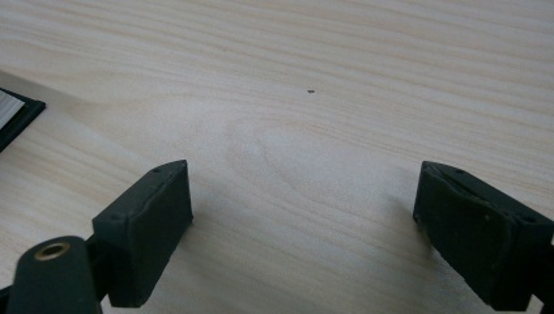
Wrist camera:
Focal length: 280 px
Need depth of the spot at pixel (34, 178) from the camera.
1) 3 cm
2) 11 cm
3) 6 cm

2)

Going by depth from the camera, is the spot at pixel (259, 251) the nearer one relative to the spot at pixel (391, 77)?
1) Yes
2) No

1)

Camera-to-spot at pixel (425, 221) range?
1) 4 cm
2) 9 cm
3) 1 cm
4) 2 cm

2)

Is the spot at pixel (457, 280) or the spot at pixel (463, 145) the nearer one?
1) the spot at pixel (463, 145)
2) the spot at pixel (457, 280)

2)

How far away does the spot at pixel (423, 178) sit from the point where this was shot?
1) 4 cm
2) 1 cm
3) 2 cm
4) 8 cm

4)

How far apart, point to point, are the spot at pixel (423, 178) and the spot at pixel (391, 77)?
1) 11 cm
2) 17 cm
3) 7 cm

3)

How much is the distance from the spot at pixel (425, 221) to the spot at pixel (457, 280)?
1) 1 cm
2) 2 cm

2)

